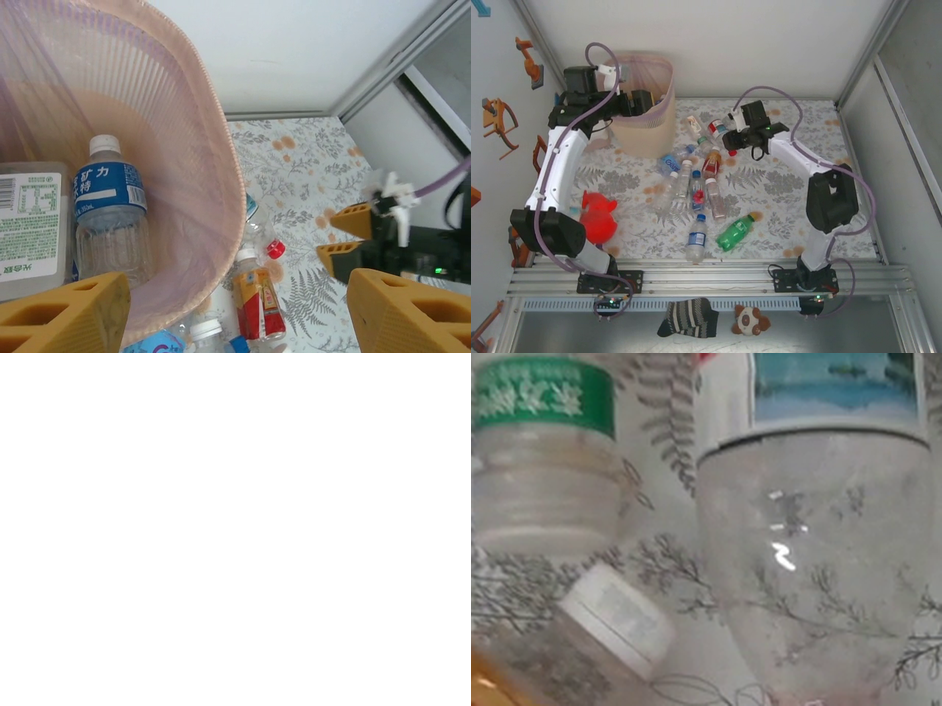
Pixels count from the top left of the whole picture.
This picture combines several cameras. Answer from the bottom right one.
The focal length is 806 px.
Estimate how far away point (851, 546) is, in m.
0.197
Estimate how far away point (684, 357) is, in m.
0.262
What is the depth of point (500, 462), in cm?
21.6
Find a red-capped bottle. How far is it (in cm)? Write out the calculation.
Pixel: (816, 476)
Opposite edges: (701, 459), (931, 454)
Size in the image = √((931 − 701)² + (459 − 454)²) = 230 px
Actual size ≈ 5.8 cm
Depth = focal length × actual size ÷ size in the image = 806 × 5.8 ÷ 230 = 20.3 cm
